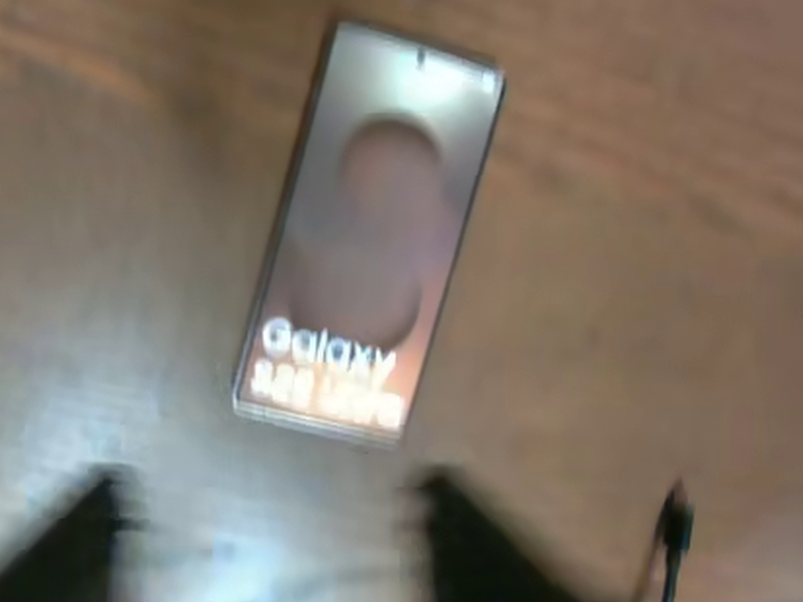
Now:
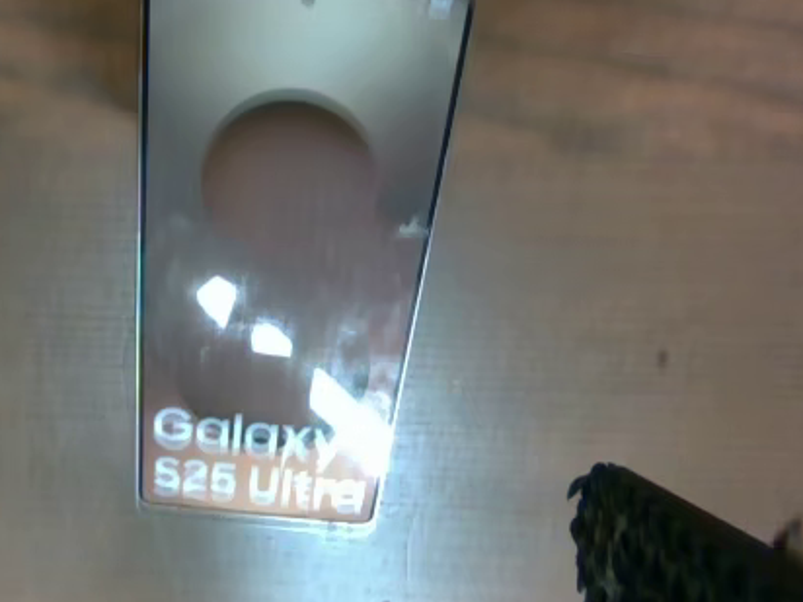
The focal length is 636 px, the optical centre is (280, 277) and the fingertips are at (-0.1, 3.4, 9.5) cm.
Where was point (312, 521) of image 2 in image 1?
[358, 431]
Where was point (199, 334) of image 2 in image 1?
[314, 266]
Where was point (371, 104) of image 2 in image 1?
[446, 132]
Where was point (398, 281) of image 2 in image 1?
[445, 252]
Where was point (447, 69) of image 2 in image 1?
[487, 119]
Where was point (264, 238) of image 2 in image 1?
[369, 207]
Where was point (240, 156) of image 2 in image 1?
[367, 150]
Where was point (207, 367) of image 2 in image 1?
[313, 291]
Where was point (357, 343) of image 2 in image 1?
[415, 291]
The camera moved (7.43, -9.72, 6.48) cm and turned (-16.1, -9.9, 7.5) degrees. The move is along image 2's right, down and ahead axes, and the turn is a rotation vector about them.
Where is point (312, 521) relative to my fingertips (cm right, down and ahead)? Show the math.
Same point in image 1: (358, 431)
Lens distortion: small
Corrected for the turn = (358, 431) rotated by (16.1, 9.9, -7.5) degrees = (478, 233)
Disparity in y = 233 − 521 = -288 px
Pixels from centre = 233 − 277 = -44 px
Depth = (focal length × move down − pixels from centre × move ahead) ÷ disparity = (636 × (-9.72) − (-44) × 6.48) ÷ (-288) = (-6181.92 − (-285.12)) ÷ (-288) = -5896.8 ÷ (-288) = 20.5 cm
Right of the camera = (x − centre x) × depth ÷ focal length = (312 − 280) × 20.5 ÷ 636 = 1.0 cm
Down from the camera = (y − centre y) × depth ÷ focal length = (521 − 277) × 20.5 ÷ 636 = 7.9 cm
Offset = (right, down, depth) − fingertips = (1.0, 7.9, 20.5) − (-0.1, 3.4, 9.5) = (1.1, 4.5, 11.0) cm
Between the fingers? no
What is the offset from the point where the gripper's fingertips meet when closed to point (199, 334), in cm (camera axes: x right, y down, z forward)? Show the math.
Same point in image 1: (314, 266)
Lens distortion: small
Corrected for the turn = (314, 266) rotated by (16.1, 9.9, -7.5) degrees = (417, 66)
Disparity in y = 66 − 334 = -268 px
Pixels from centre = 66 − 277 = -211 px
Depth = (focal length × move down − pixels from centre × move ahead) ÷ disparity = (636 × (-9.72) − (-211) × 6.48) ÷ (-268) = (-6181.92 − (-1367.28)) ÷ (-268) = -4814.64 ÷ (-268) = 18.0 cm
Right of the camera = (x − centre x) × depth ÷ focal length = (199 − 280) × 18.0 ÷ 636 = -2.3 cm
Down from the camera = (y − centre y) × depth ÷ focal length = (334 − 277) × 18.0 ÷ 636 = 1.6 cm
Offset = (right, down, depth) − fingertips = (-2.3, 1.6, 18.0) − (-0.1, 3.4, 9.5) = (-2.2, -1.8, 8.5) cm
Between the fingers? no
